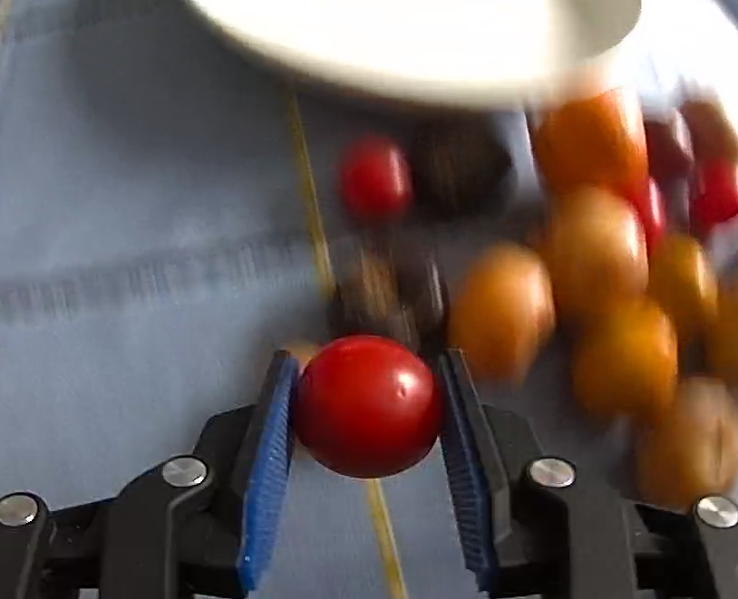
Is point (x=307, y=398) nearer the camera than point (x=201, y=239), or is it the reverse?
Point (x=307, y=398)
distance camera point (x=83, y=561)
2.6 inches
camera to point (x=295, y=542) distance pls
6.5 inches
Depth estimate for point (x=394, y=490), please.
6.9 inches
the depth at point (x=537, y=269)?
6.9 inches
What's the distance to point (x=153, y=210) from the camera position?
7.9 inches
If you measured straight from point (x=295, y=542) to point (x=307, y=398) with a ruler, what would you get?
3.2 inches
